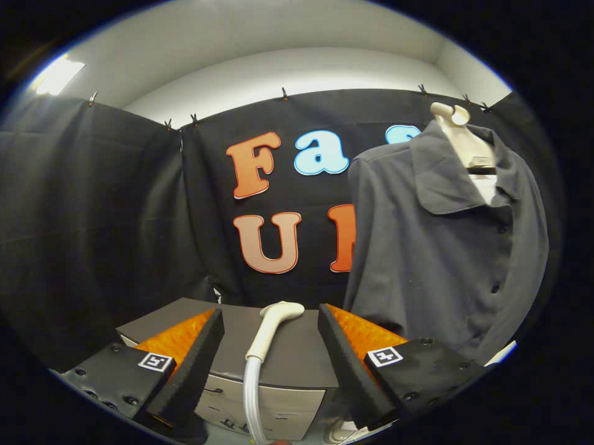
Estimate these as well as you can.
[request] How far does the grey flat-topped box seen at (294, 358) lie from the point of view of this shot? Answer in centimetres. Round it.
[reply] 28 cm
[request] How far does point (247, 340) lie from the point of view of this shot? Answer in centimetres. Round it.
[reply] 34 cm
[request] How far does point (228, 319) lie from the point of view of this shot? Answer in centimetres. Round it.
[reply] 44 cm
